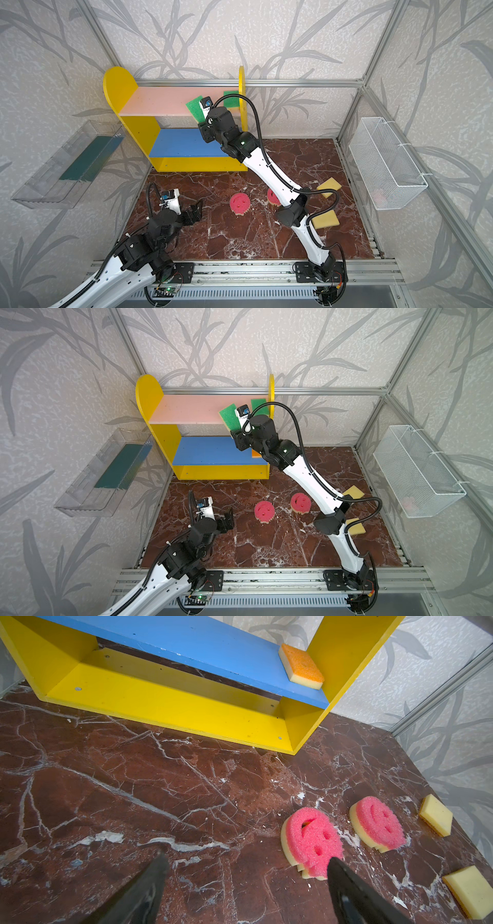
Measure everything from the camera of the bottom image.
Question: Estimate how far the pink sponge @ [312, 840] sits to the left or right of the gripper tips.
1. 11.1 cm to the left
2. 11.1 cm to the right
Answer: 2

Question: How far does the hand need to go straight ahead to be even with the pink sponge @ [312, 840]?
1. 8.4 cm
2. 23.5 cm
3. 14.0 cm
4. 39.4 cm
Answer: 3

